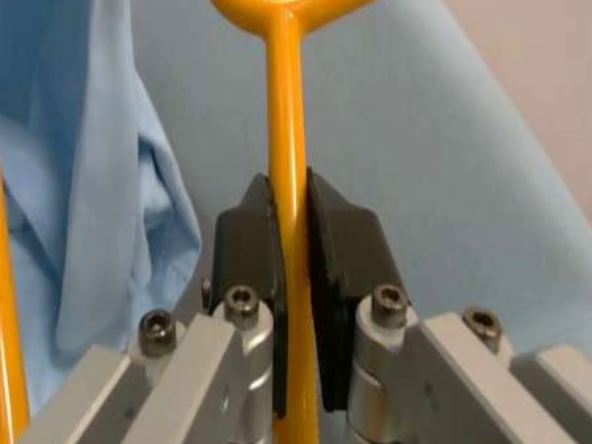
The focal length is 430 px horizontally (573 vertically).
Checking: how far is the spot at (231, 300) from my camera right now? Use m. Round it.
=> About 0.09 m.
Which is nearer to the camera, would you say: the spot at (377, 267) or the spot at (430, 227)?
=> The spot at (377, 267) is nearer.
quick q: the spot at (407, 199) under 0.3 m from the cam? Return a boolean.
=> false
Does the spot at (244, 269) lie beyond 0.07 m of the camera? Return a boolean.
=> true
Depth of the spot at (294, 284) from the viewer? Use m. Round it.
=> 0.12 m or so.
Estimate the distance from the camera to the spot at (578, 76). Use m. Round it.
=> Approximately 0.59 m.
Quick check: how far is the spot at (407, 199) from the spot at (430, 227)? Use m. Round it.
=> Looks like 0.04 m.
